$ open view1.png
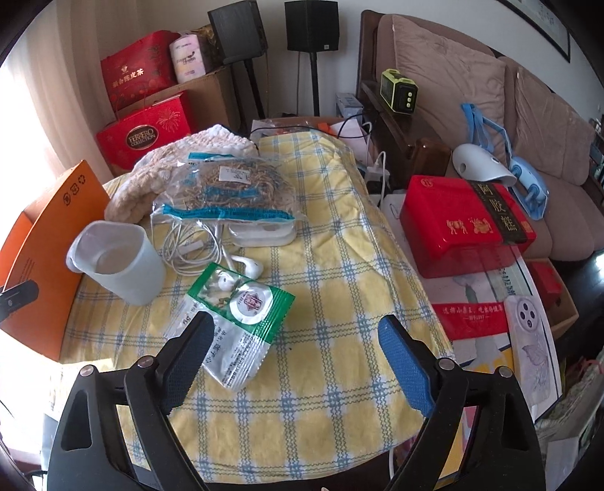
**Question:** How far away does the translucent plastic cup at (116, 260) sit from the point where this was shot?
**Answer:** 17.1 cm

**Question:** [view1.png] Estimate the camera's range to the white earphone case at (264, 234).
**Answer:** 19.1 cm

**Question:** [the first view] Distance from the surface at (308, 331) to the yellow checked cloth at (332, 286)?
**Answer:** 3.9 cm

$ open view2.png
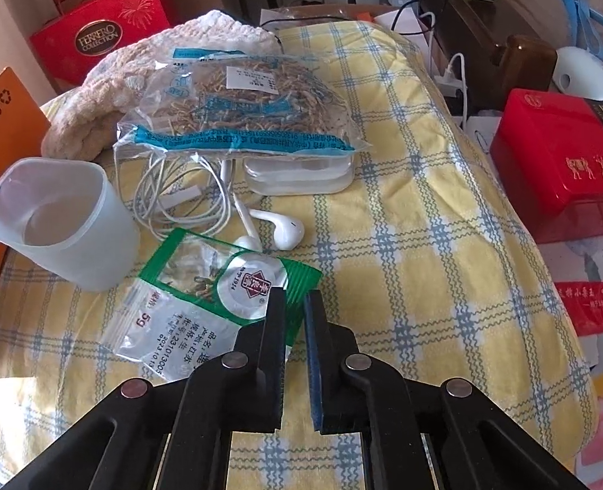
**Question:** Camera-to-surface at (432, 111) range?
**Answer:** 19.0 cm

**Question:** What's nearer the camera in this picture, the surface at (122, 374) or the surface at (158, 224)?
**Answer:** The surface at (122, 374)

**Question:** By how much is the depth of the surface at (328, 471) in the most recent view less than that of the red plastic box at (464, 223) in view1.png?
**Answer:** 10.8 cm

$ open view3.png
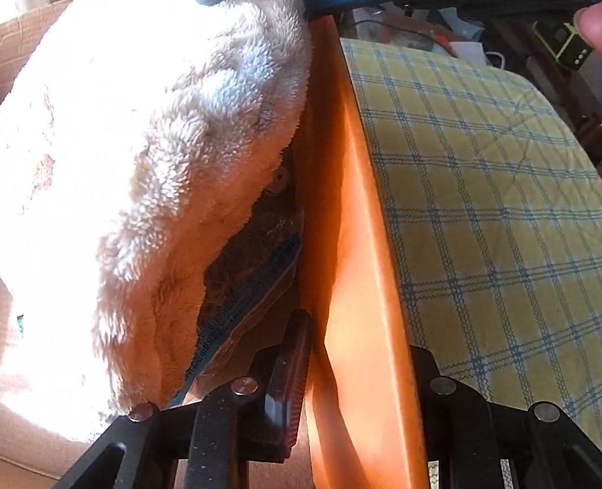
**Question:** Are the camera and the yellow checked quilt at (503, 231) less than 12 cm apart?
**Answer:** No

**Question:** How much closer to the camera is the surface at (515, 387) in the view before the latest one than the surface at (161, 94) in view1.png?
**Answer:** 38.1 cm

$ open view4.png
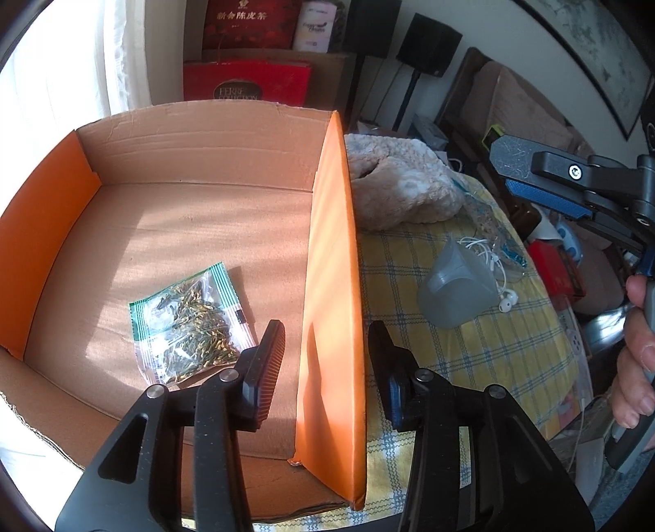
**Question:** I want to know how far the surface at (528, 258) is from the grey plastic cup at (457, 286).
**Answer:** 26.3 cm

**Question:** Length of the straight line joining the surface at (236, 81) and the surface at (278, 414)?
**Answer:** 61.0 cm

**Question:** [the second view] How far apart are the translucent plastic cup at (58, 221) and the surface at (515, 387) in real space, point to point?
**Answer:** 24.9 cm

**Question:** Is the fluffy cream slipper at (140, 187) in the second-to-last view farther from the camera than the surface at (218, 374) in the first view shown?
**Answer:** No

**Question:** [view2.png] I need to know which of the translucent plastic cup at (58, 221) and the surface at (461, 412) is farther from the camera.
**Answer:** The translucent plastic cup at (58, 221)

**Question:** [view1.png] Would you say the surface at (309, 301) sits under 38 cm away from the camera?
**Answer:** Yes

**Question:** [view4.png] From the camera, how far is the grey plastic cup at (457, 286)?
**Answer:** 14.8 cm

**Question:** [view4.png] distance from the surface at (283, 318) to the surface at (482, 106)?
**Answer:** 105.9 cm

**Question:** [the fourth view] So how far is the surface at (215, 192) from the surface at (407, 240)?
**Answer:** 20.2 cm

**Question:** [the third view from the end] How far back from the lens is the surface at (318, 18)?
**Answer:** 54.5 cm

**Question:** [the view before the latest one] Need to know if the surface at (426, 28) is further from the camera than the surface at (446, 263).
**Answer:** Yes

